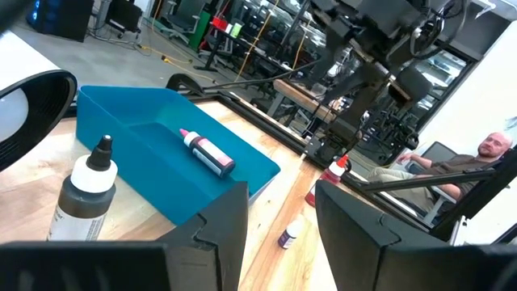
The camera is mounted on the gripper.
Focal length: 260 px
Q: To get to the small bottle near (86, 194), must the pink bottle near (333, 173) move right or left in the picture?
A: left
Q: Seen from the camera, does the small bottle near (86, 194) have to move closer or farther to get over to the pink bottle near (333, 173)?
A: farther
